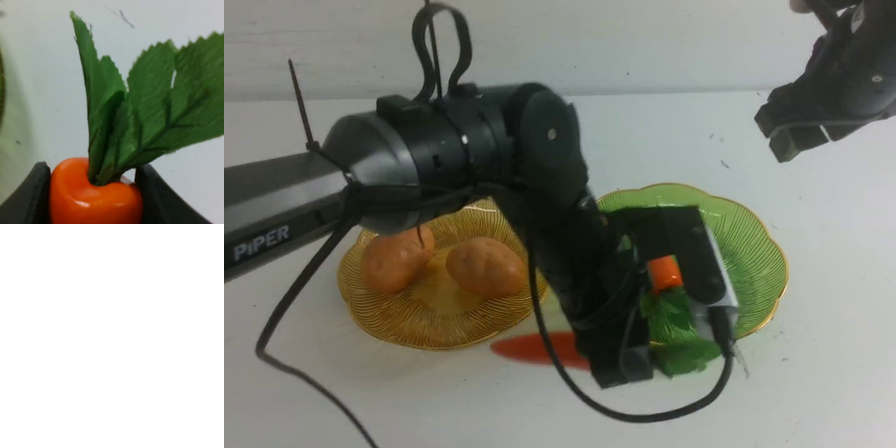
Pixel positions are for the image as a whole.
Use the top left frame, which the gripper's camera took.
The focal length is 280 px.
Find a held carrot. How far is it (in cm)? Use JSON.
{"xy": [94, 205], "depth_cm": 8.4}
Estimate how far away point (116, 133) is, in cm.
8.7
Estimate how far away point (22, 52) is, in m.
0.21
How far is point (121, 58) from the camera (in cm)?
23.3
